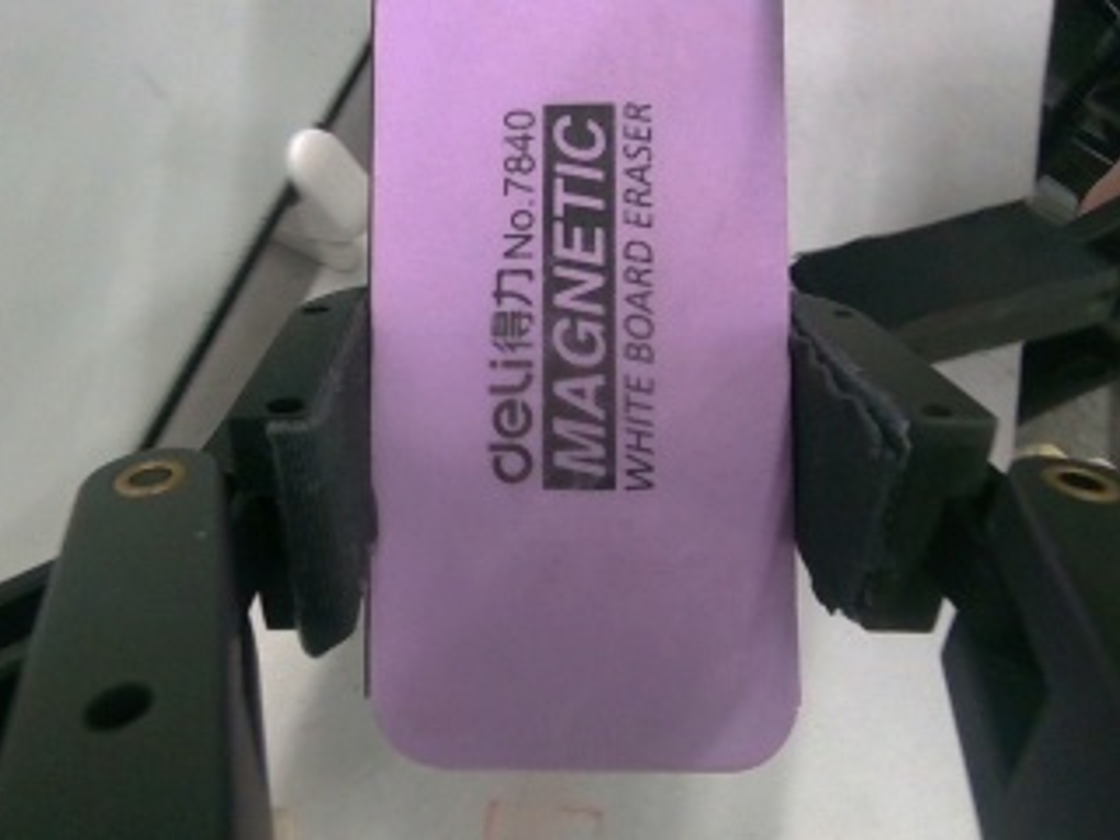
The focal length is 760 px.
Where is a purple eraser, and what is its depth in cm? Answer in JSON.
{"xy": [586, 649], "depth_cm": 9.9}
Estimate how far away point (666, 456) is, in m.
0.100
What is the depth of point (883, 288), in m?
0.124
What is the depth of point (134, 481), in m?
0.077
